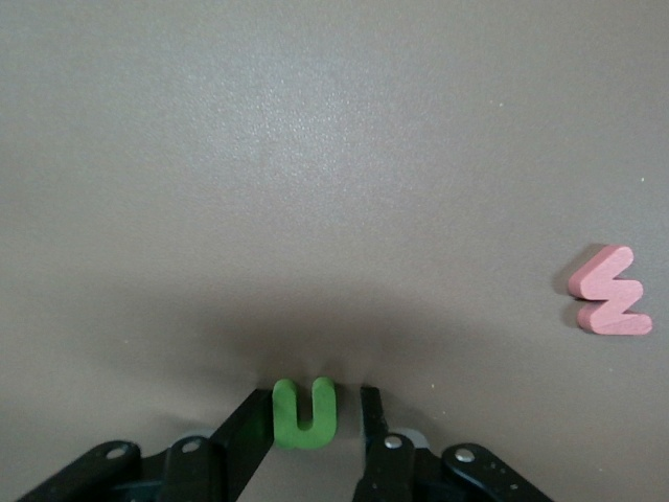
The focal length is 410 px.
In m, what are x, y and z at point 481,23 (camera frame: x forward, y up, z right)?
(0.148, 0.086, 0.053)

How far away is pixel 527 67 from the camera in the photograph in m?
0.150

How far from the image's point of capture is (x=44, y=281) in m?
0.145

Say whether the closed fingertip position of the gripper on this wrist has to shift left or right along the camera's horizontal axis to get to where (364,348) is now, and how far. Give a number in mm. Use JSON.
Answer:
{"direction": "right", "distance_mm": 20}

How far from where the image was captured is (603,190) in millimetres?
155

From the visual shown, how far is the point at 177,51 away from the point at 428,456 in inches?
6.19

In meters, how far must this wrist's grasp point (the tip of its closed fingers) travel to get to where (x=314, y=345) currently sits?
0.031

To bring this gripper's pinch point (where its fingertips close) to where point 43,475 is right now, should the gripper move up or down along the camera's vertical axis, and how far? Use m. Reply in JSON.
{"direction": "down", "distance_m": 0.019}

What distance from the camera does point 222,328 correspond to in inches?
5.92

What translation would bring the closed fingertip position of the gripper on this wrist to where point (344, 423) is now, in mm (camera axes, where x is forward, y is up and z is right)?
(-9, -2, 13)

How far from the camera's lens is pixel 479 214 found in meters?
0.153

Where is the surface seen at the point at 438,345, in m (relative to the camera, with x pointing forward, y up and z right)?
(0.156, -0.035, 0.039)

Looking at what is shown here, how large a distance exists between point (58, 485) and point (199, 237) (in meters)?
0.082

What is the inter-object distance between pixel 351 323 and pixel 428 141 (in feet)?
0.242

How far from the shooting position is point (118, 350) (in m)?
0.148

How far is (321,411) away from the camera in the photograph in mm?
143

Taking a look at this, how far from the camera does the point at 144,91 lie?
0.469 ft

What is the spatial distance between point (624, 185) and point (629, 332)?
0.184ft

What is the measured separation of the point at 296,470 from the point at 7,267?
0.425 ft

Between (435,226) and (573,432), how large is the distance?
3.98 inches

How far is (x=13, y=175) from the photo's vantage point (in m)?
0.142

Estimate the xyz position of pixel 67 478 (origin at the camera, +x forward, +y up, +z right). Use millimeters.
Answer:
(100, -56, -67)
